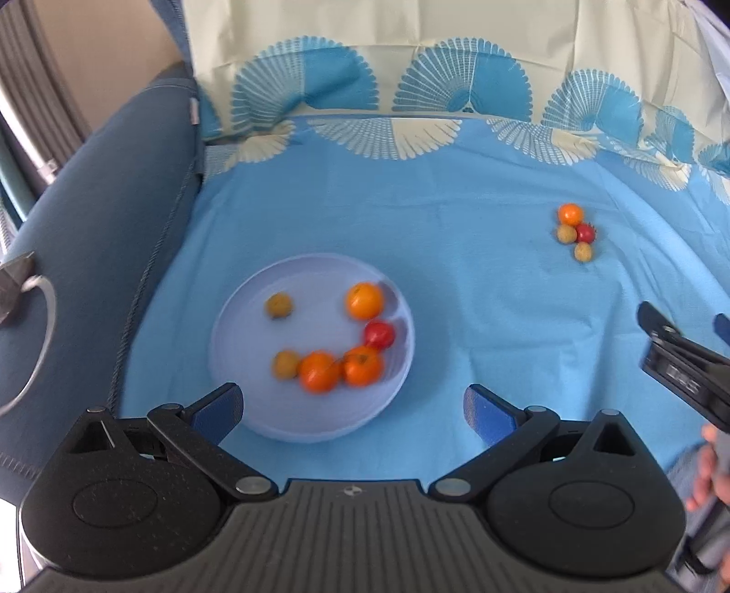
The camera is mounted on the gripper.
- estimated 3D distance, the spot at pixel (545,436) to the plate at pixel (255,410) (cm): 25.8
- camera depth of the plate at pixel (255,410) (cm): 28.4
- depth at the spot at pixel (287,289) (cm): 35.6
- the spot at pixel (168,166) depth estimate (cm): 40.9
